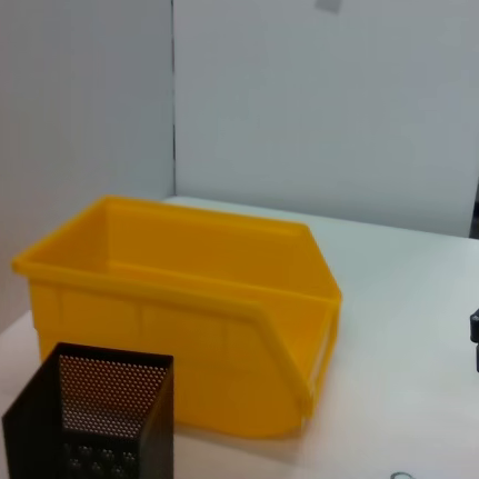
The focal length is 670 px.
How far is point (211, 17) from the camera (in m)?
0.871
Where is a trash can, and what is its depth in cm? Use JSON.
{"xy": [182, 322], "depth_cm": 46.1}
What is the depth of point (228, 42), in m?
0.879
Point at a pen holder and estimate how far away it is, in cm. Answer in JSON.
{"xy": [92, 412], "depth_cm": 41.6}
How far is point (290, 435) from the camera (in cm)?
50.2
